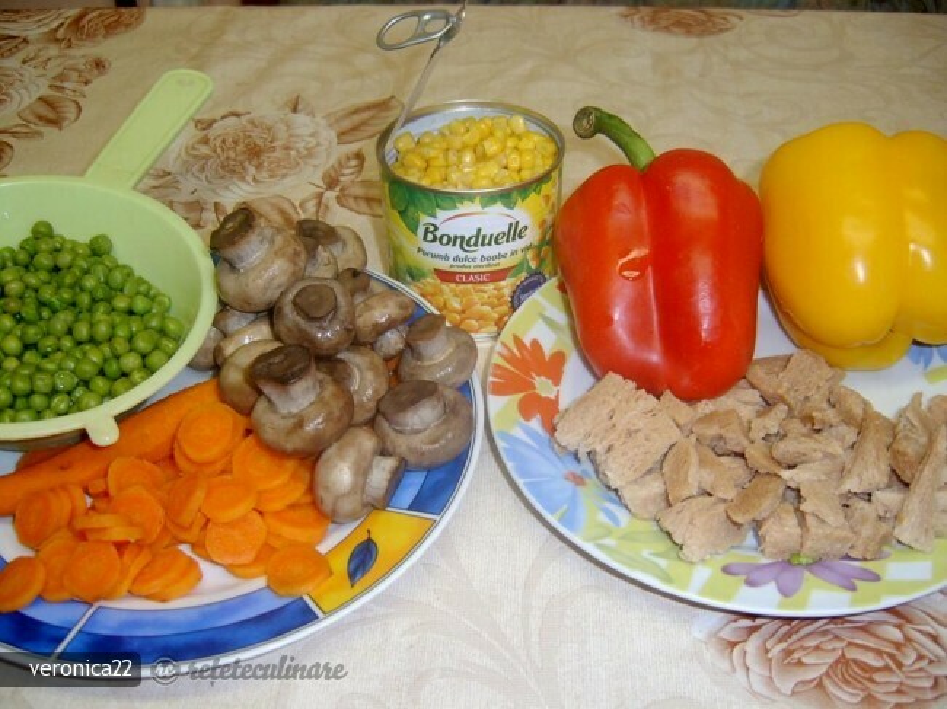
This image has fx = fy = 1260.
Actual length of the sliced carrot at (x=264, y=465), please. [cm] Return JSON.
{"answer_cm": 3.2}
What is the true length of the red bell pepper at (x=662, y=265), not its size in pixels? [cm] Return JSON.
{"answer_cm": 12.6}
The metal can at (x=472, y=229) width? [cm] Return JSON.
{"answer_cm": 7.4}
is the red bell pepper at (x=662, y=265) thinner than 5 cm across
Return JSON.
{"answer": false}
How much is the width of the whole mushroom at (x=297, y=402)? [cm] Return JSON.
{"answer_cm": 4.3}
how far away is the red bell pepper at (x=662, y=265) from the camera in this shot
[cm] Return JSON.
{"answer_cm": 55.0}
